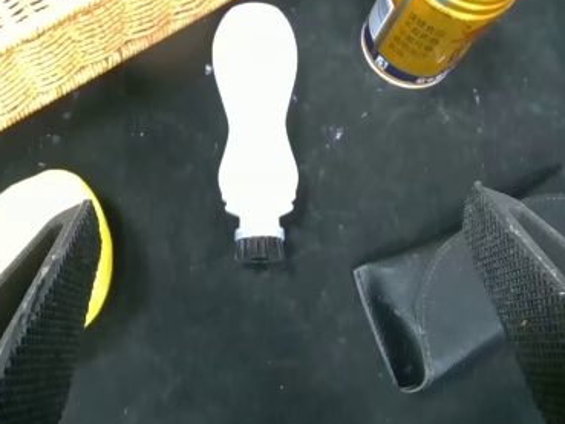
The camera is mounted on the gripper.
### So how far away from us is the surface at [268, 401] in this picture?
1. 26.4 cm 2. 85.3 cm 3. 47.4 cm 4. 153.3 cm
1

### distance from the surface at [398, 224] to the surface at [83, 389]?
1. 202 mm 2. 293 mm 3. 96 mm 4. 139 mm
1

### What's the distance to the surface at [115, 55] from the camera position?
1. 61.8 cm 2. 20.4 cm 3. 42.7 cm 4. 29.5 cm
4

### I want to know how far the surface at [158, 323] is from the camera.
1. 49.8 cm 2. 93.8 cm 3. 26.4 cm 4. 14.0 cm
3

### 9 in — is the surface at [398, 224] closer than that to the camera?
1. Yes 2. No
2

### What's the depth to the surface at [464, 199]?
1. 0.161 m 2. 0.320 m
2

